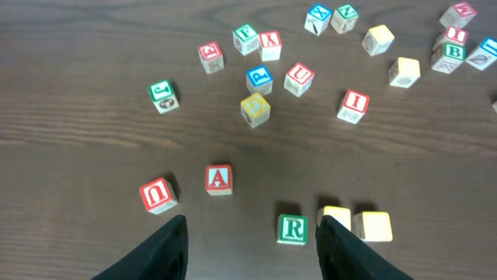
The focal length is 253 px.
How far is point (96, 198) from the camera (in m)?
0.316
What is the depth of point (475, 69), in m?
0.401
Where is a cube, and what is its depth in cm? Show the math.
Pixel: (218, 178)
Edges: (219, 164), (219, 195)
Apparent span = 195 - 164 = 31 px
Actual span ~ 3.7 cm
Distance = focal length * actual span / apparent span = 253 * 3.7 / 31 = 30.2 cm
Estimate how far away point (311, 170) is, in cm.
33.3
